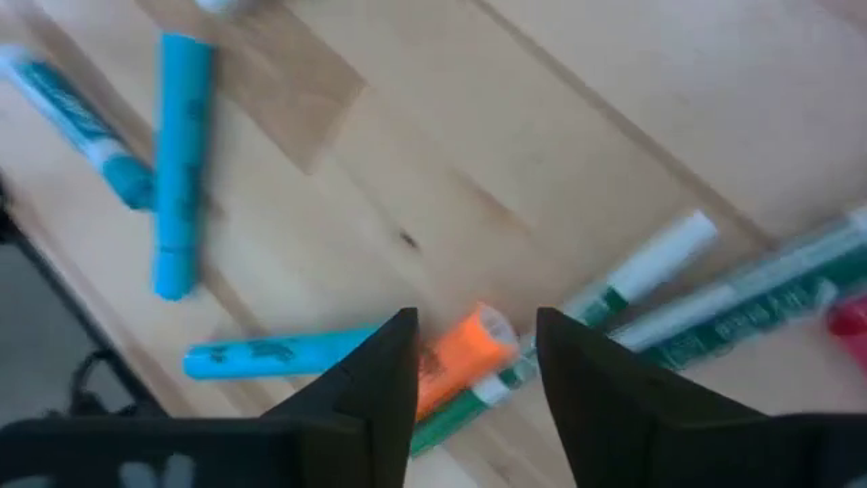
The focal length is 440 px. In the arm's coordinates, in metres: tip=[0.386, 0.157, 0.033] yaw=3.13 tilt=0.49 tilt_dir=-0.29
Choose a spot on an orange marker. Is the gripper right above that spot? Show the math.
Orange marker: pixel (477, 347)
Where the gripper would land: (524, 277)
Error right in the picture ≈ -0.010 m
Error up in the picture ≈ -0.021 m
Picture right, in the arm's axes = (cos(yaw), sin(yaw)) = (cos(3.13), sin(3.13)) = (-1.000, 0.012)
Picture up, in the arm's axes = (-sin(yaw), cos(yaw)) = (-0.012, -1.000)
Move = error right · picture right + error up · picture up = -0.010 · (-1.000, 0.012) + (-0.021) · (-0.012, -1.000) = (0.010, 0.021) m
New position = tip + move = (0.386, 0.157) + (0.010, 0.021) = (0.396, 0.178) m
Distance to move = √(0.010² + 0.021²) = 0.023 m
Lined up (within 0.02 m)? 0.023 ≥ 0.02, so no
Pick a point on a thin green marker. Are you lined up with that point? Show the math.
Thin green marker: pixel (684, 239)
Where the gripper would land: (524, 277)
Error right in the picture ≈ 0.045 m
Error up in the picture ≈ 0.019 m
Picture right, in the arm's axes = (cos(yaw), sin(yaw)) = (cos(3.13), sin(3.13)) = (-1.000, 0.012)
Picture up, in the arm's axes = (-sin(yaw), cos(yaw)) = (-0.012, -1.000)
Move = error right · picture right + error up · picture up = 0.045 · (-1.000, 0.012) + 0.019 · (-0.012, -1.000) = (-0.045, -0.018) m
New position = tip + move = (0.386, 0.157) + (-0.045, -0.018) = (0.341, 0.139) m
Distance to move = √((-0.045)² + (-0.018)²) = 0.048 m
Lined up (within 0.02 m)? 0.048 ≥ 0.02, so no
